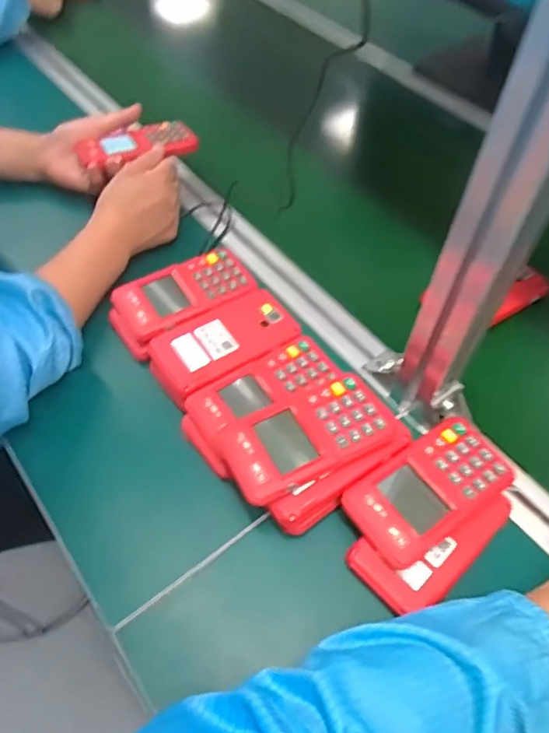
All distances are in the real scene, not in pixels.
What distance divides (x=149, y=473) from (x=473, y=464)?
0.919 feet

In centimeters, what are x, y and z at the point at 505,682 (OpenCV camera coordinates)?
(12.9, 17.6, 30.4)

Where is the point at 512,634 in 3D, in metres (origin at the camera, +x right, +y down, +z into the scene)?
(0.143, 0.160, 0.325)

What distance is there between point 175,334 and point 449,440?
0.254 meters

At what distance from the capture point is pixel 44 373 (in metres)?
0.465

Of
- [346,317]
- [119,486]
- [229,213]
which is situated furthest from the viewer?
[229,213]

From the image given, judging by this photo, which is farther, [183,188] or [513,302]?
[183,188]

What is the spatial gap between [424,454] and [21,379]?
12.99 inches

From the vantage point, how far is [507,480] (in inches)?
16.73

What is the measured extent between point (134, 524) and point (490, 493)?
0.303 m

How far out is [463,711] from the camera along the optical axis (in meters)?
0.306

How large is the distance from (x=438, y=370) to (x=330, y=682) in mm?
233

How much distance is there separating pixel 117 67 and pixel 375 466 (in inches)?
40.27

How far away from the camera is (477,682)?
30.9cm

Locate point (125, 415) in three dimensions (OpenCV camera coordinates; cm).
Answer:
(-13.7, 4.5, 50.2)

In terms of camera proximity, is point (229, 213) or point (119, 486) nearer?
point (119, 486)

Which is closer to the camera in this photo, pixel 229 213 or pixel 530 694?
pixel 530 694

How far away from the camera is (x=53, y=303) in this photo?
0.456m

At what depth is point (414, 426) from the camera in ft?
1.595

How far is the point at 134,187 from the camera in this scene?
555 mm

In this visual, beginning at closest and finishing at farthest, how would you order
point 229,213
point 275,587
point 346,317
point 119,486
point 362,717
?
point 362,717 → point 275,587 → point 119,486 → point 346,317 → point 229,213

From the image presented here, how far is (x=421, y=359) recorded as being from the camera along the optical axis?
17.15 inches

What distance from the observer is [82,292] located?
1.694 ft
